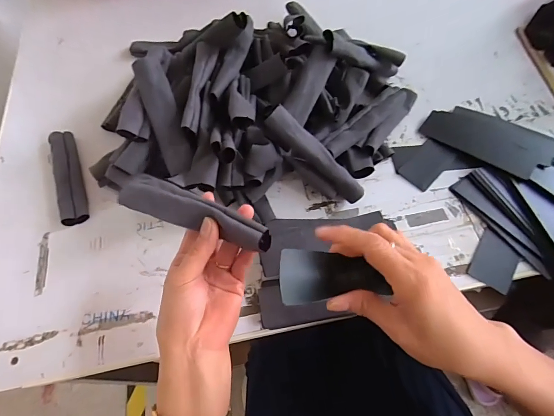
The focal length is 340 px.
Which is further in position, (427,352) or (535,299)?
(535,299)

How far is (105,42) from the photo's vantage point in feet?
2.01

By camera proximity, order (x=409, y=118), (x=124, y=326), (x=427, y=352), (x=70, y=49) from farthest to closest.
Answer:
1. (x=70, y=49)
2. (x=409, y=118)
3. (x=124, y=326)
4. (x=427, y=352)

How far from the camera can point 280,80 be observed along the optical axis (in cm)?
46.1

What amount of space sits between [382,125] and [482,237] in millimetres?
189

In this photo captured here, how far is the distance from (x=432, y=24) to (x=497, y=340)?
2.131 feet

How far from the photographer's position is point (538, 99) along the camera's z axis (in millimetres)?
504

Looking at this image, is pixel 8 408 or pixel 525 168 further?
pixel 8 408

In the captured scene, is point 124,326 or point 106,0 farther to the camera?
point 106,0

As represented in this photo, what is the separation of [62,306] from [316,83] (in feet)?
1.34

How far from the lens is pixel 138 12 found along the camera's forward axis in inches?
25.80

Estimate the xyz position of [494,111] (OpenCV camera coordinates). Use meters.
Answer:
(0.320, -0.142, 0.501)

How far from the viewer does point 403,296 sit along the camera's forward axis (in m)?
0.25

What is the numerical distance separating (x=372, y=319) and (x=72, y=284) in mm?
348

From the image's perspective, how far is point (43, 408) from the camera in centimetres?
103.4

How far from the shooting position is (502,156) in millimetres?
459

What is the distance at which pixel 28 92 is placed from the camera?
1.774ft

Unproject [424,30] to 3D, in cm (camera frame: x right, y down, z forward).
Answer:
(29.5, -35.4, 68.0)

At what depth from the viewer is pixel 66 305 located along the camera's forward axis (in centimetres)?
39.7

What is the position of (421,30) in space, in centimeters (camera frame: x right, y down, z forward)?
(29.1, -35.6, 68.5)

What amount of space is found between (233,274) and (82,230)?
23.7 centimetres

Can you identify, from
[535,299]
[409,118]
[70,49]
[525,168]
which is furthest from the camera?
[535,299]

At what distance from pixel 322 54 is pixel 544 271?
14.70 inches
